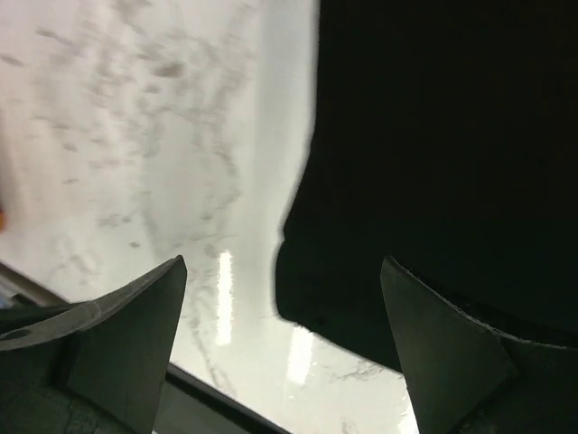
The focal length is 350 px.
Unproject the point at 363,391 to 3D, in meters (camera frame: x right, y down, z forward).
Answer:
(0.057, 0.131, 0.264)

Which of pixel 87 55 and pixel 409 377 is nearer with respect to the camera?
pixel 409 377

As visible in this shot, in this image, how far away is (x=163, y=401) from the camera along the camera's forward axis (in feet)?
1.378

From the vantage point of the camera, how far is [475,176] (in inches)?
6.63

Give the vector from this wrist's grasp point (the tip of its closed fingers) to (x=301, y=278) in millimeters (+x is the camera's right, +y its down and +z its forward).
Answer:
(12, 22, 97)

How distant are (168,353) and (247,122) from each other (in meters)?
0.144

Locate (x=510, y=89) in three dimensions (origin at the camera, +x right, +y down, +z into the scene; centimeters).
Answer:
(9.5, -5.5, 14.9)

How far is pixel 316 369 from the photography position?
10.97 inches

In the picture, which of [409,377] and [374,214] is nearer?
[409,377]

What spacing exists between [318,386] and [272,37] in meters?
0.256

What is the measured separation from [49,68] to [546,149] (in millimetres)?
351

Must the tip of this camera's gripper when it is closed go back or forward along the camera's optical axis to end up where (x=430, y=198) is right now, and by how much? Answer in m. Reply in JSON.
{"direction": "forward", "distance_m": 0.034}

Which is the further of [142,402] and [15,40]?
[15,40]

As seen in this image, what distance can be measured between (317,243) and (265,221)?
40 mm

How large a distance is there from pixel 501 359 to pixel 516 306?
0.145 meters

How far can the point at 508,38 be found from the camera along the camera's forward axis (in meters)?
0.144

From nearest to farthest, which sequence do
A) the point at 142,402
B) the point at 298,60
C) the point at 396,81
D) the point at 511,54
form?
the point at 142,402, the point at 511,54, the point at 396,81, the point at 298,60

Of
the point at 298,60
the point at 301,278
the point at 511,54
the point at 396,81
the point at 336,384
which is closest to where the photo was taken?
the point at 511,54

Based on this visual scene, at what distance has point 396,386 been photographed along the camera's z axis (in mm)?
247

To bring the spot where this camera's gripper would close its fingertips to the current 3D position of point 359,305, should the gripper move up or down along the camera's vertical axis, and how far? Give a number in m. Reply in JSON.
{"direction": "down", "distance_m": 0.036}

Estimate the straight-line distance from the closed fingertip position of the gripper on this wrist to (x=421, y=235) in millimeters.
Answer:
88

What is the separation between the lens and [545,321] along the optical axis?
0.594ft

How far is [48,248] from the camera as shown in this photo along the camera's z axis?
1.361 ft

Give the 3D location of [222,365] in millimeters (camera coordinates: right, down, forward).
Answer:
(-62, 142, 338)

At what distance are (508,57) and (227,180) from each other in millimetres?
173

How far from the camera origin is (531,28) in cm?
13.9

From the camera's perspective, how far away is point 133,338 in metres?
0.099
